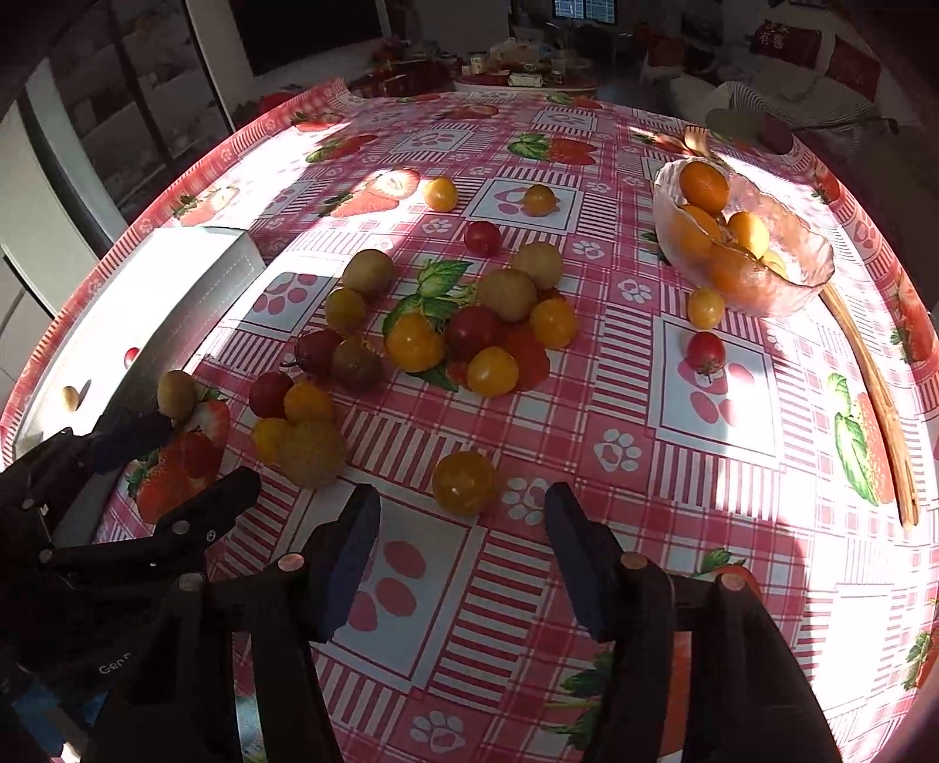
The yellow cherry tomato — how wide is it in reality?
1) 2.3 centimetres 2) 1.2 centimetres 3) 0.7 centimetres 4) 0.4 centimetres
1)
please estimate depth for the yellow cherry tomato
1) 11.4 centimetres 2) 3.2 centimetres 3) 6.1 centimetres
1)
